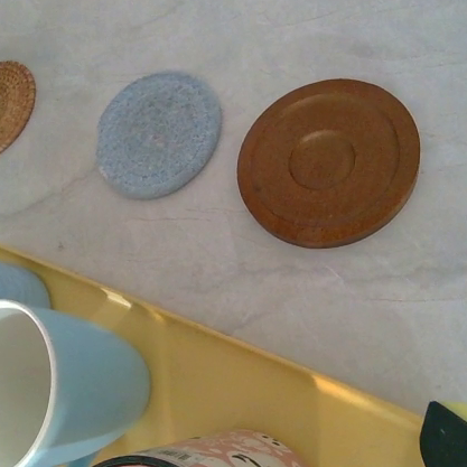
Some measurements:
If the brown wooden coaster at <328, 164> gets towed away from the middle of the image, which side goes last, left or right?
Left.
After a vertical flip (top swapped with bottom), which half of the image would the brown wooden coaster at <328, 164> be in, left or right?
Right.
